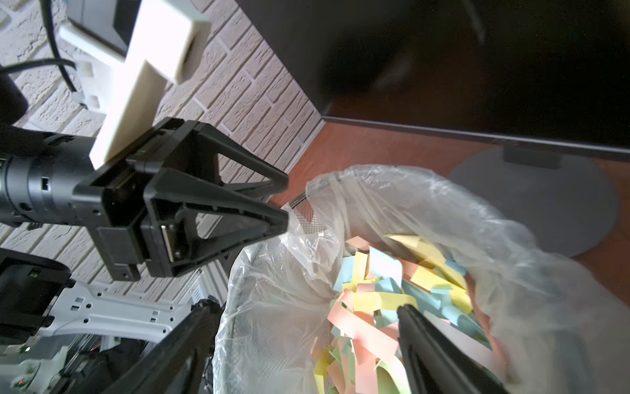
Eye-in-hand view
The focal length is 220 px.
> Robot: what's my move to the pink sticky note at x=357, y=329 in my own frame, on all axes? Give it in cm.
right 5.1, down 12.3, forward 7.8
